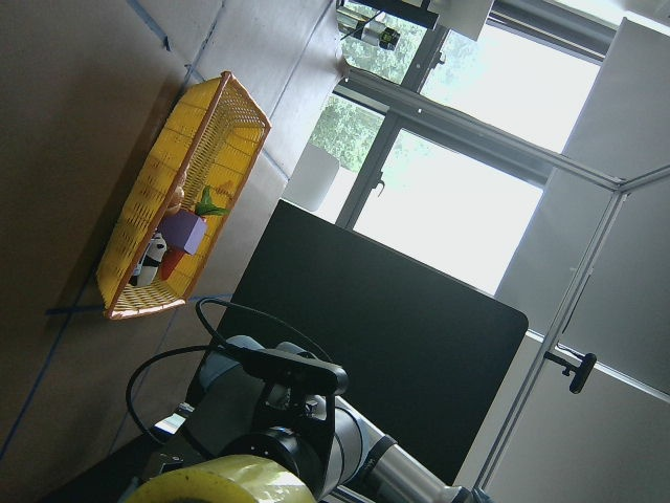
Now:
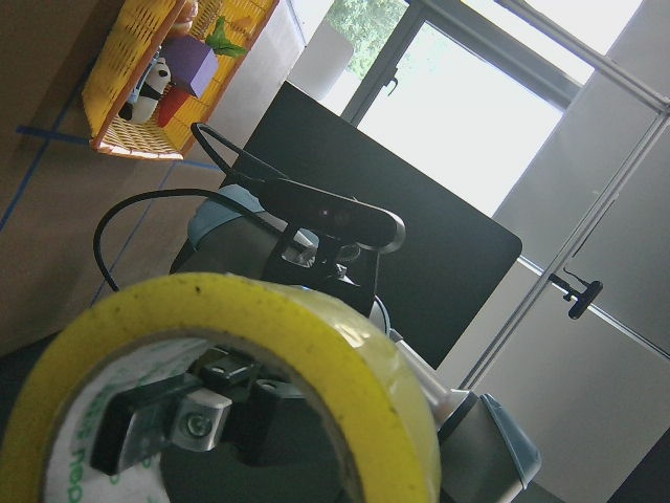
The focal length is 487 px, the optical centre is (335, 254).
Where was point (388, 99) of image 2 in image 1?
[379, 199]
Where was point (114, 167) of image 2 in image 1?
[127, 320]
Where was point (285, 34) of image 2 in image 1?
[267, 177]
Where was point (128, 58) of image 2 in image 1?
[130, 243]
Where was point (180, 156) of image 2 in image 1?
[182, 301]
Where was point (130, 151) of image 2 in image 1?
[138, 311]
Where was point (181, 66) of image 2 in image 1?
[175, 236]
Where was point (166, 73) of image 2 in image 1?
[163, 246]
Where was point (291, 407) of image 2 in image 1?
out of view
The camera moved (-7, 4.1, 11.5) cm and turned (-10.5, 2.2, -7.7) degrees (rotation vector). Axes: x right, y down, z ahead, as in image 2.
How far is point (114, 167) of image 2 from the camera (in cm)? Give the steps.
In image 1: (127, 320)
Lens distortion: small
Without the rotation = (127, 320) rotated by (10.5, -2.2, 7.7) degrees = (104, 201)
Shift in y = 201 - 167 = 34 px
Pixels from centre = 201 - 254 = -53 px
Depth = (focal length * move down - pixels from centre * move ahead) / shift = (487 * 4.1 - (-53) * 11.5) / 34 = (1996.7 - (-609.5)) / 34 = 2606.2 / 34 = 76.7 cm
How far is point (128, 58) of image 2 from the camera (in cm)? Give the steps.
In image 1: (130, 243)
Lens distortion: small
Without the rotation = (130, 243) rotated by (10.5, -2.2, 7.7) degrees = (111, 121)
Shift in y = 121 - 58 = 63 px
Pixels from centre = 121 - 254 = -133 px
Depth = (focal length * move down - pixels from centre * move ahead) / shift = (487 * 4.1 - (-133) * 11.5) / 63 = (1996.7 - (-1529.5)) / 63 = 3526.2 / 63 = 56.0 cm
